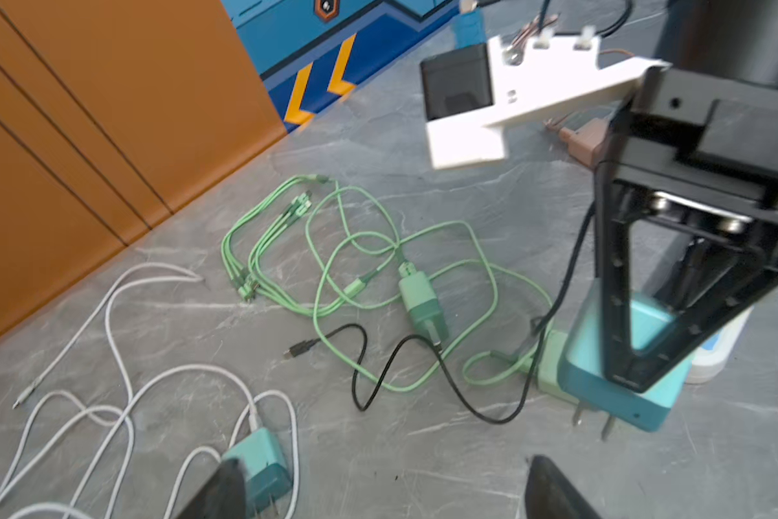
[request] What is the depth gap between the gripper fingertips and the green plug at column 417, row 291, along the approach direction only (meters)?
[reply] roughly 0.242 m
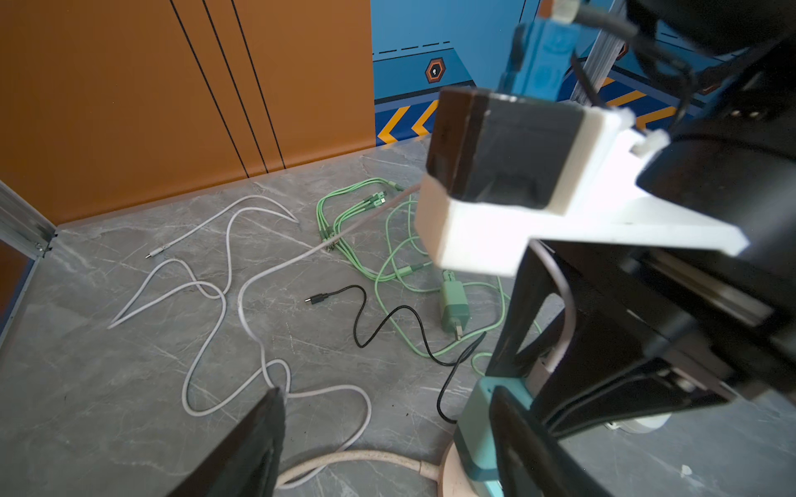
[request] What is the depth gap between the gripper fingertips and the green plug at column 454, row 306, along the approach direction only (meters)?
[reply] roughly 0.192 m
